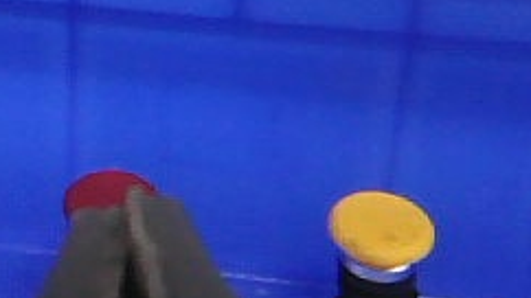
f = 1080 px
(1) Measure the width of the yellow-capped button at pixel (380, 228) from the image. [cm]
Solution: Around 3.8 cm across.
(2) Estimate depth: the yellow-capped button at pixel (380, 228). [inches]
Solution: Its depth is about 15.9 in.
